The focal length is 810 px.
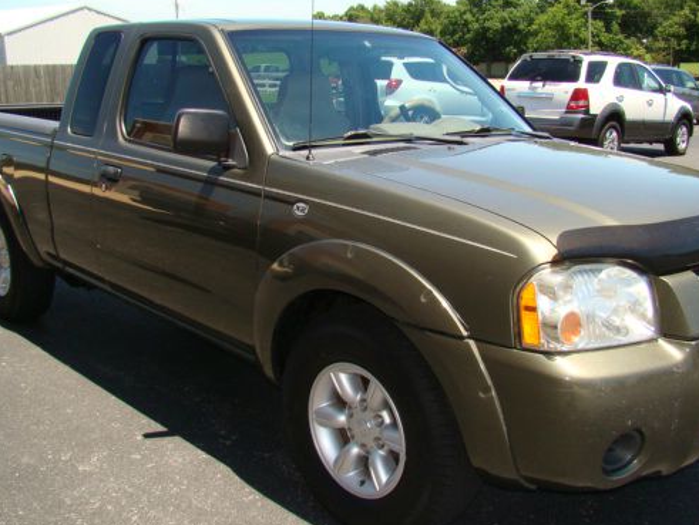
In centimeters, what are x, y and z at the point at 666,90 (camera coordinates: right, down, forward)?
(640, -347, 1613)

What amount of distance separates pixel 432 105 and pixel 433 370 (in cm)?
177

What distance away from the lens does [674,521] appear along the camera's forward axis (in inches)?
121

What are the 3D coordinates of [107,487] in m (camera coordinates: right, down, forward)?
(-0.98, 0.91, 3.35)

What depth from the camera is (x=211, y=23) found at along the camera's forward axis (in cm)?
368

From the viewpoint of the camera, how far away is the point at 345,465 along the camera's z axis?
2950mm

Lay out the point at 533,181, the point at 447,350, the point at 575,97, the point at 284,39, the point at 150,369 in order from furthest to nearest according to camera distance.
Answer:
the point at 575,97 → the point at 150,369 → the point at 284,39 → the point at 533,181 → the point at 447,350

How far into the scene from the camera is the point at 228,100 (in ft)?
11.2

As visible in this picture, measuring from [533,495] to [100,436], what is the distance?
1.96m

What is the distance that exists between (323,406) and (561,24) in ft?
258

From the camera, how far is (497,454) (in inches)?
95.8

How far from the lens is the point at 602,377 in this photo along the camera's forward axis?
230 cm

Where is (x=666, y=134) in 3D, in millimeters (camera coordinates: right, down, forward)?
(6373, -2571, 16084)

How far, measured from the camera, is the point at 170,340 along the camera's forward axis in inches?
202

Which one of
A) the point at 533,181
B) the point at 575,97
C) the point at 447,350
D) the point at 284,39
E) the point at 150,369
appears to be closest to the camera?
the point at 447,350

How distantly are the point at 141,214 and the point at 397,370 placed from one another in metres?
1.71

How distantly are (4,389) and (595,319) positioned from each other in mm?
3270

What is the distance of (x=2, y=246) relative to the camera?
5.31 metres

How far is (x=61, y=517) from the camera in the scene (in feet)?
10.3

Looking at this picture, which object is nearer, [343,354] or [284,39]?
[343,354]

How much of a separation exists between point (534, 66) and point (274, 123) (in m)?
12.0

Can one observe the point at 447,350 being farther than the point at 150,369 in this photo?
No
